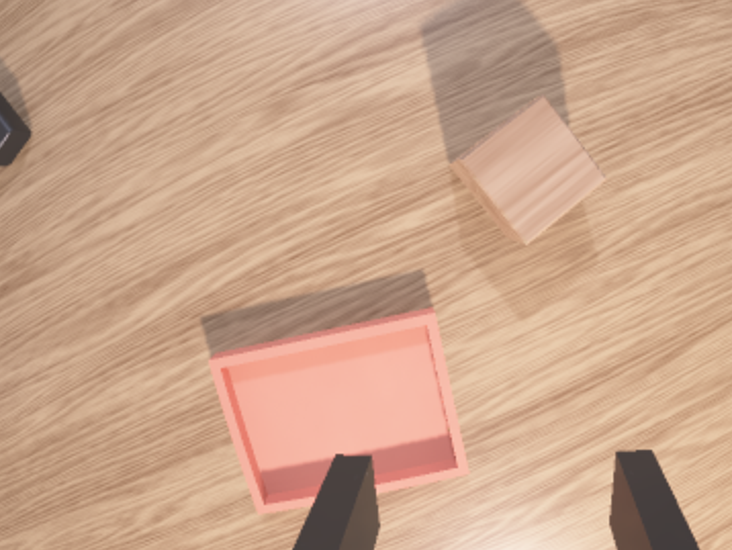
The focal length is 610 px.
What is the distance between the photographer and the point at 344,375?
36.7cm

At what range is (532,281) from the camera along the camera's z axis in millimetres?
358

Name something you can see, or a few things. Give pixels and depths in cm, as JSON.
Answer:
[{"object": "block", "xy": [528, 170], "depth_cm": 29.5}, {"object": "tray", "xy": [342, 407], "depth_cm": 37.0}]

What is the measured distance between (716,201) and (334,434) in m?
0.289

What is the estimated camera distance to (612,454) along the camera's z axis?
37.1cm

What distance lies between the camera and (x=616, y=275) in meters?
0.355

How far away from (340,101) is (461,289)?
0.133 metres

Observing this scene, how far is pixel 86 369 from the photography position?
0.378 m

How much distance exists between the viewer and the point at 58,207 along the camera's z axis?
0.365m

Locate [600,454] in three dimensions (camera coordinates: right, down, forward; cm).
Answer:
(15.4, 12.1, 37.1)

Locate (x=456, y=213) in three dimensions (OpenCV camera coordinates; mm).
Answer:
(53, -36, 355)

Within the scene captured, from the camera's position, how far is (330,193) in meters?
0.356

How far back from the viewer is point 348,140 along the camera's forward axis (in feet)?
1.154
